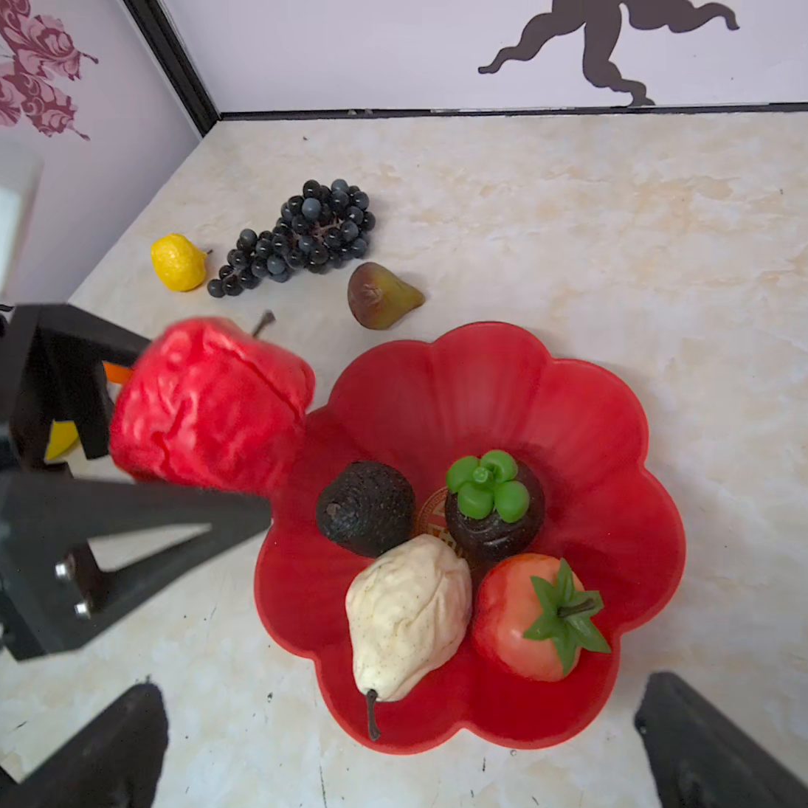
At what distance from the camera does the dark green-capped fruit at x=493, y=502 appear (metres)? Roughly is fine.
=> Close to 0.29 metres.
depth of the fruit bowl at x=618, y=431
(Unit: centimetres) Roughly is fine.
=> The fruit bowl at x=618, y=431 sits about 30 centimetres away.
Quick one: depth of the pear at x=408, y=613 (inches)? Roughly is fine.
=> Looks like 10 inches.
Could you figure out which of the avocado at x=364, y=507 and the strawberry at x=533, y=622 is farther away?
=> Farther: the avocado
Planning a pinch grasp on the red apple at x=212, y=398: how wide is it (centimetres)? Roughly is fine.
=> The red apple at x=212, y=398: about 6 centimetres.
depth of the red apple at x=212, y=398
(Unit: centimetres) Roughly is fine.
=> The camera is 17 centimetres from the red apple at x=212, y=398.
